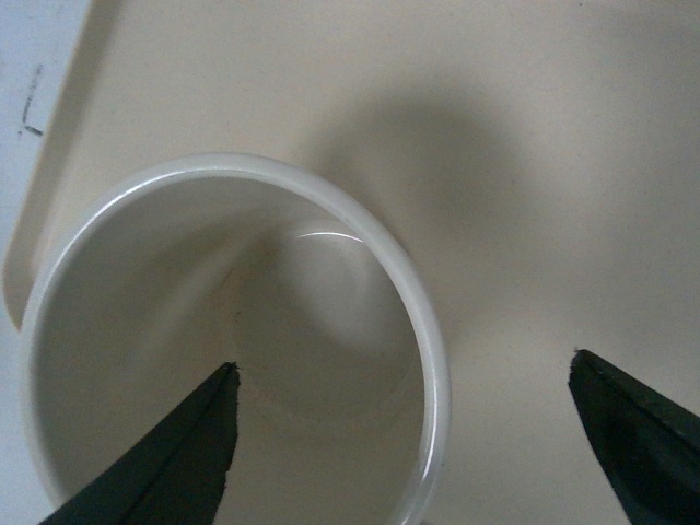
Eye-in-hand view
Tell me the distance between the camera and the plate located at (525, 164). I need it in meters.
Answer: Roughly 0.160 meters
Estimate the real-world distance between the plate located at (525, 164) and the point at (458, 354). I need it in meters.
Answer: Roughly 0.075 meters
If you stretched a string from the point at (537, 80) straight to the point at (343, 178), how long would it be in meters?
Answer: Roughly 0.080 meters
